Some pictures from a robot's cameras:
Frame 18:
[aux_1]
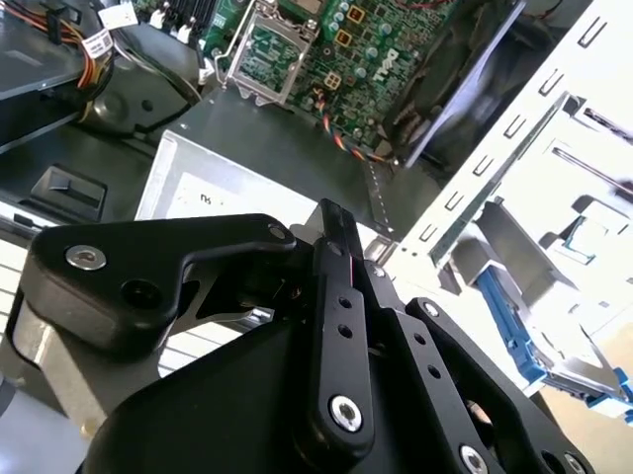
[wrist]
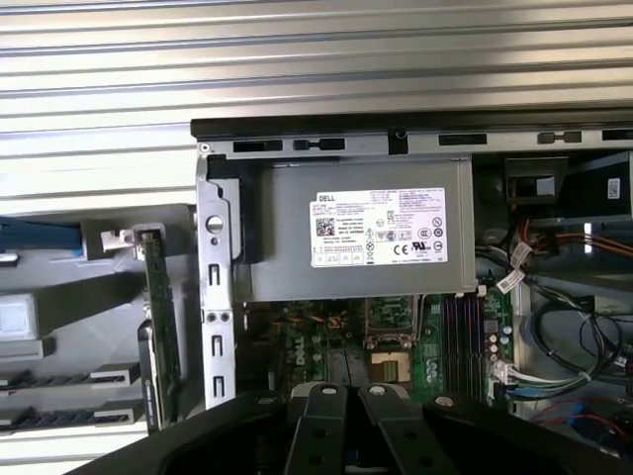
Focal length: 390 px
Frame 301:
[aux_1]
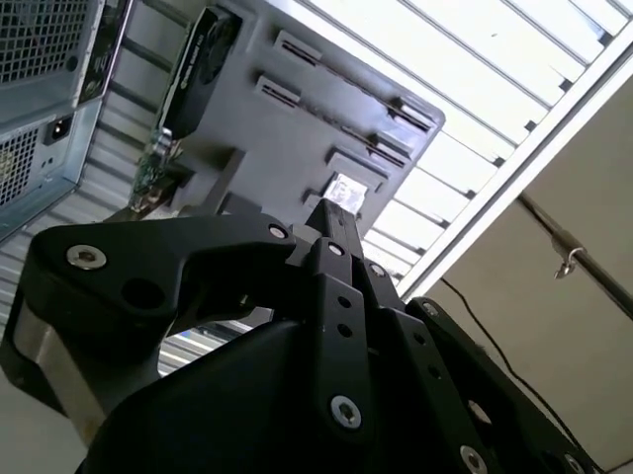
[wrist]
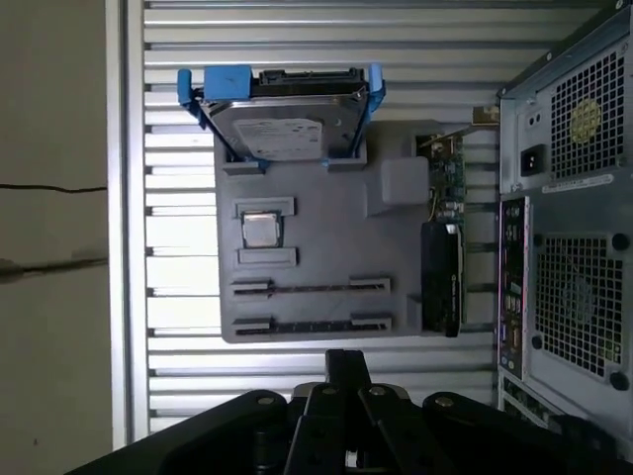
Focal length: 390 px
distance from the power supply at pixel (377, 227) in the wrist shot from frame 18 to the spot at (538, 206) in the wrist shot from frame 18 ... 17.1 centimeters
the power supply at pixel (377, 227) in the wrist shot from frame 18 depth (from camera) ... 22.3 centimeters
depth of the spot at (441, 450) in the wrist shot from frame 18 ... 8.1 centimeters
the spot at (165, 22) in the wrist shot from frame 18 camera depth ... 37.2 centimeters
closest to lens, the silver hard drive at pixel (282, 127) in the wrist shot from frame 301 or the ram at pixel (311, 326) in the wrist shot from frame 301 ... the silver hard drive
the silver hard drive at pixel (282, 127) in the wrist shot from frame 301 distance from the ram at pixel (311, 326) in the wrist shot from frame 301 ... 19.0 centimeters
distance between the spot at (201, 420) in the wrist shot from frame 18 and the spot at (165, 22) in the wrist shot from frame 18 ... 39.4 centimeters
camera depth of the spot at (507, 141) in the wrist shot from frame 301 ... 37.0 centimeters
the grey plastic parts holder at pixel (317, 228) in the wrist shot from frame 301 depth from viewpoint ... 37.1 centimeters
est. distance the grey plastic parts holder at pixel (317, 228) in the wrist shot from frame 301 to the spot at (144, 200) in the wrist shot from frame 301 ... 17.1 centimeters
